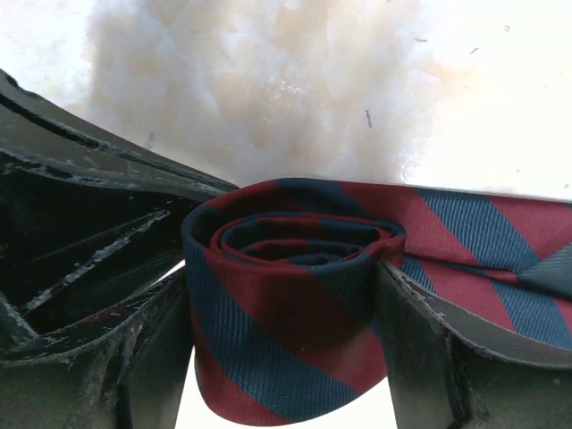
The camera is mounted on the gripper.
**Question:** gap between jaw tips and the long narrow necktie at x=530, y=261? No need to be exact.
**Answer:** 4 inches.

